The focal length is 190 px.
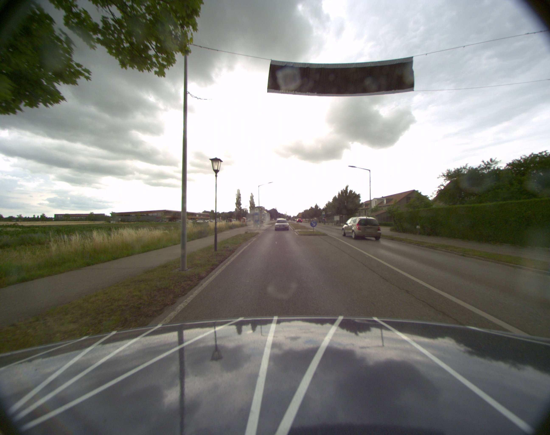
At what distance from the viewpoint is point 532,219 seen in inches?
316

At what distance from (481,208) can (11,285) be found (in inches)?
733

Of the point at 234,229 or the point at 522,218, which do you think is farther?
the point at 234,229

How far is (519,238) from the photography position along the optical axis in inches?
344

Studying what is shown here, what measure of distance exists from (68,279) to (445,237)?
1909cm

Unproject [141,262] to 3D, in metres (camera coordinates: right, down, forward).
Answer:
(-5.52, 1.76, 7.95)

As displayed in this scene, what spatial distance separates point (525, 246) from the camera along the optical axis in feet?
28.4

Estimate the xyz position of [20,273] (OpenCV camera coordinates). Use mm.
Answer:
(-7301, 1543, 5511)

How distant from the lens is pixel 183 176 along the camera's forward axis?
5708 mm

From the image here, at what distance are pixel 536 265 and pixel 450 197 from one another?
1455 centimetres

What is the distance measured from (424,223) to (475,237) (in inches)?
147

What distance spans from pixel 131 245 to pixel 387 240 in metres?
14.3

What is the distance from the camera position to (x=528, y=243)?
8456mm

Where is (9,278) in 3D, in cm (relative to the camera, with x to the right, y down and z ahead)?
(-726, 160, 525)

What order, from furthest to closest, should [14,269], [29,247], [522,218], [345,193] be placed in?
[345,193], [29,247], [522,218], [14,269]

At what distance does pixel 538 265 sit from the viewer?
6.17 metres

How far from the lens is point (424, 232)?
1461 centimetres

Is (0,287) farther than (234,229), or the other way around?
(234,229)

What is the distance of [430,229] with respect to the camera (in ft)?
46.3

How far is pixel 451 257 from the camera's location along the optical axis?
806 cm

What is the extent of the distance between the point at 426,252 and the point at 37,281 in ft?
46.9

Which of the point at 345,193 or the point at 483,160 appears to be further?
the point at 345,193

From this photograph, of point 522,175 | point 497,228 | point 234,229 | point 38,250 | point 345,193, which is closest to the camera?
point 497,228
